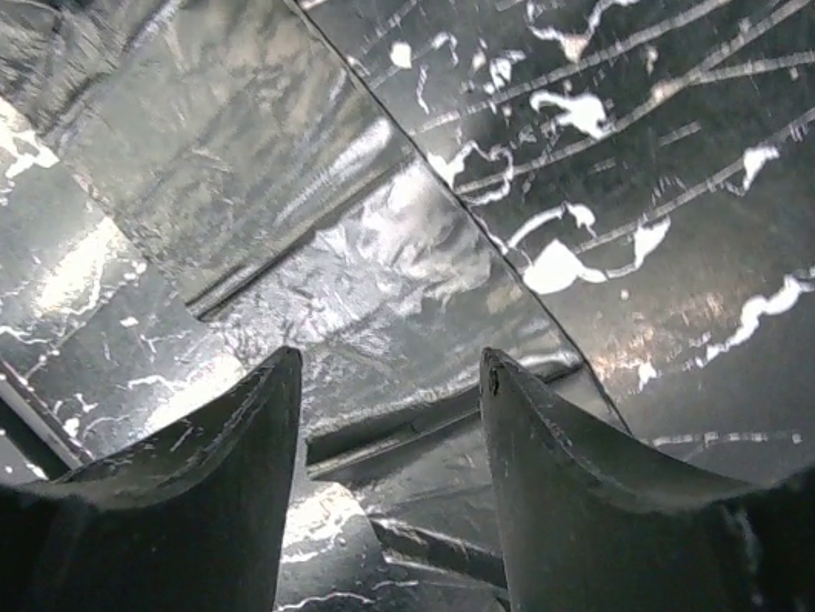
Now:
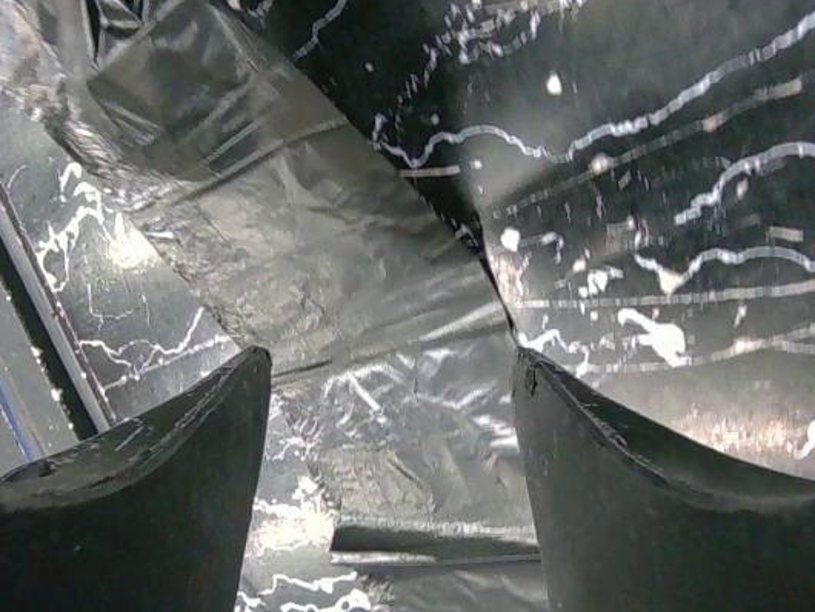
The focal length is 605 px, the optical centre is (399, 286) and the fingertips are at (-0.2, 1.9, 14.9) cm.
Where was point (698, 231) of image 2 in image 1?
out of view
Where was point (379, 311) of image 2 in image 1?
[291, 187]
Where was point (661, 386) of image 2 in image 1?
[592, 165]
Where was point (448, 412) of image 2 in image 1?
[383, 277]
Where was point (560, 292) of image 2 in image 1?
[466, 97]
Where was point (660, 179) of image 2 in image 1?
out of view
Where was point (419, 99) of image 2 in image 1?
out of view
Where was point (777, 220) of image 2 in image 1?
out of view
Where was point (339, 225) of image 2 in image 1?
[233, 93]
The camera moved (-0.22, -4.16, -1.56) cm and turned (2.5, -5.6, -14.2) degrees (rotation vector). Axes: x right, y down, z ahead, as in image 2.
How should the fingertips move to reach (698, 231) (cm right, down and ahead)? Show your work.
In image 1: out of view, so can't triangulate
Depth by eye ≈ 16.8 cm
Right of the camera = (x − centre x) × depth / focal length = (698 − 399) × 16.8 / 605 = 8.3 cm
Down from the camera = (y − centre y) × depth / focal length = (231 − 286) × 16.8 / 605 = -1.5 cm
From the fingertips = (right, down, depth) − fingertips = (8.3, -1.5, 16.8) − (-0.2, 1.9, 14.9) = (8.5, -3.4, 1.9) cm
Is that point where the fingertips would close? no
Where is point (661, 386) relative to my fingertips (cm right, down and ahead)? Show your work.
In image 1: (592, 165)
Lens distortion: small
With the camera's turn undone = (592, 165) rotated by (-2.5, 5.6, 14.2) degrees = (679, 248)
Parallax in y = 248 − 386 = -138 px
Pixels from centre = 248 − 286 = -38 px
Depth = (focal length × move down − pixels from centre × move ahead) / parallax = (605 × (-4.16) − (-38) × (-1.56)) / (-138) = (-2516.8 − 59.28) / (-138) = -2576.08 / (-138) = 18.7 cm
Right of the camera = (x − centre x) × depth / focal length = (661 − 399) × 18.7 / 605 = 8.1 cm
Down from the camera = (y − centre y) × depth / focal length = (386 − 286) × 18.7 / 605 = 3.1 cm
From the fingertips = (right, down, depth) − fingertips = (8.1, 3.1, 18.7) − (-0.2, 1.9, 14.9) = (8.3, 1.2, 3.8) cm
Is that point where the fingertips would close? no
